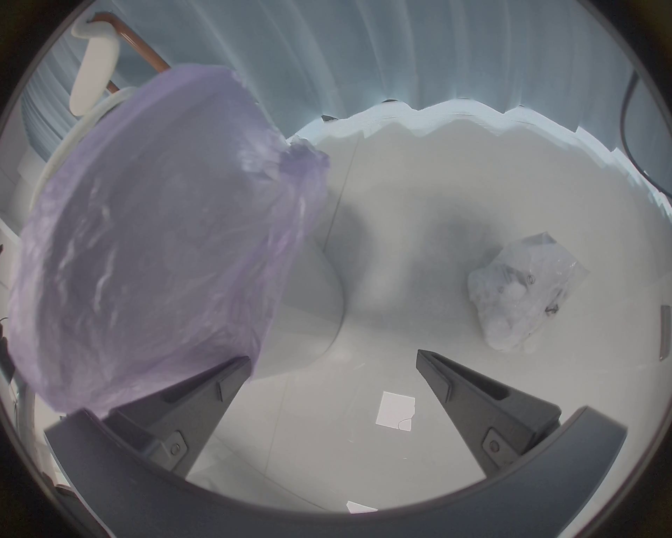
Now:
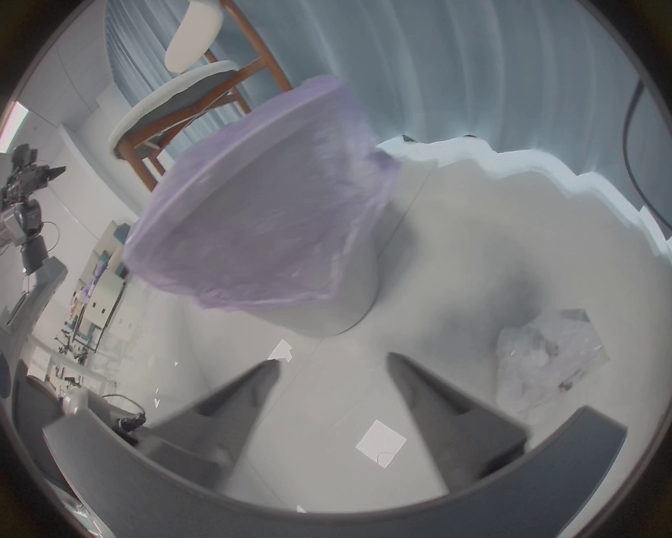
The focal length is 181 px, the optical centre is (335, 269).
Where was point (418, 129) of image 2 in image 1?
[335, 106]
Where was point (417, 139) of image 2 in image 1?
[337, 116]
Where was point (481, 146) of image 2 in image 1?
[401, 107]
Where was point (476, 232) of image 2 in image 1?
[416, 189]
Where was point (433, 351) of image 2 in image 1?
[410, 317]
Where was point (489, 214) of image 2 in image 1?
[425, 170]
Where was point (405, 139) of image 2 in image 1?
[325, 119]
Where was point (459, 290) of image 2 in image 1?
[416, 250]
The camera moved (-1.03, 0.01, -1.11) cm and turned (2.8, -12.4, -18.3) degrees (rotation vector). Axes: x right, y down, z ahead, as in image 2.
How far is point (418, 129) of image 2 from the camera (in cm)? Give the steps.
Same point in image 1: (335, 106)
Lens distortion: too large to triangulate
Depth: about 38.3 cm
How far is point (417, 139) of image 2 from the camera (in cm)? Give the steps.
Same point in image 1: (337, 116)
Lens distortion: too large to triangulate
Depth: about 41.4 cm
